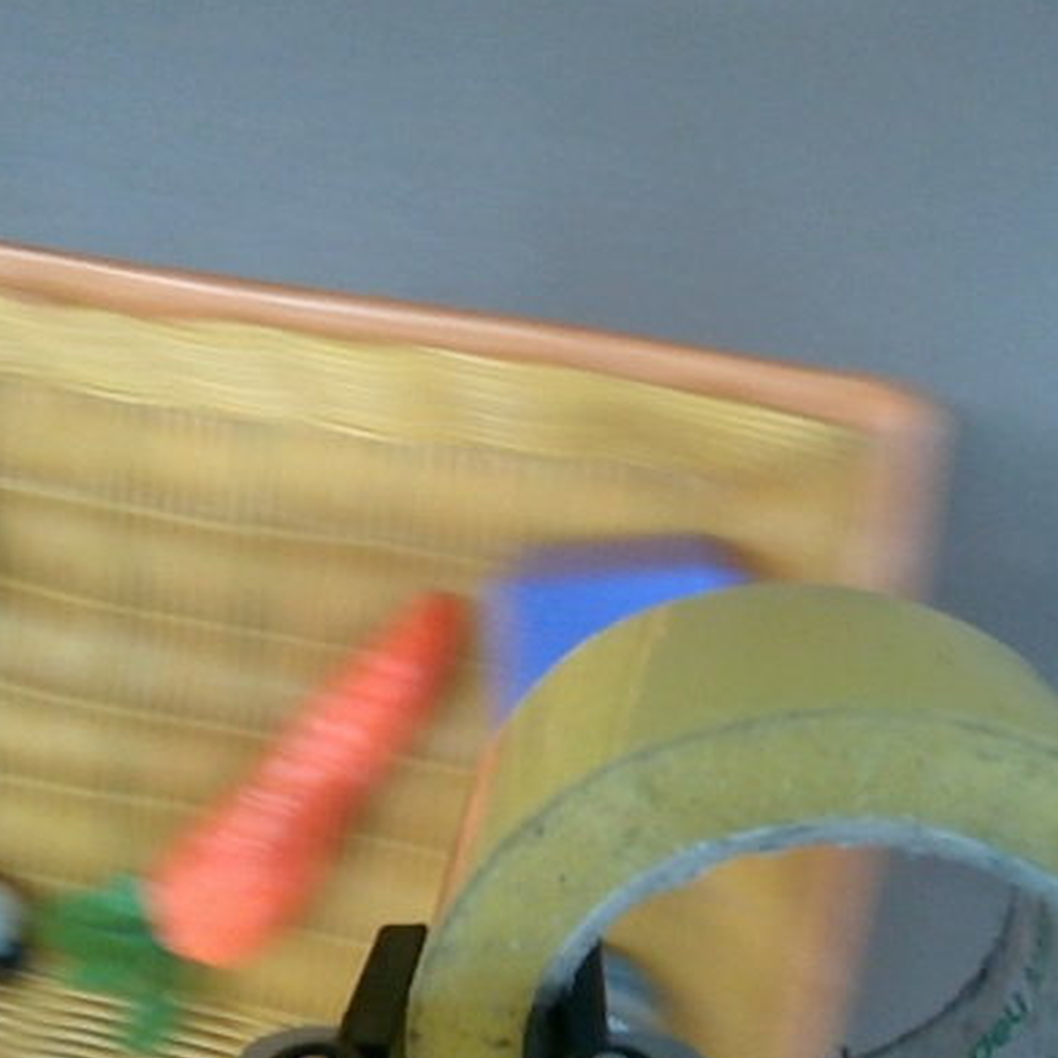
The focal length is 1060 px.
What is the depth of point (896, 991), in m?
0.367
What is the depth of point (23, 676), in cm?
35.3
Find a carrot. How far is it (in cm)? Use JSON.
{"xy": [237, 877], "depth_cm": 32.7}
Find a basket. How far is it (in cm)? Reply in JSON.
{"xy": [207, 473], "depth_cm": 33.3}
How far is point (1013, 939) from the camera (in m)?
0.175
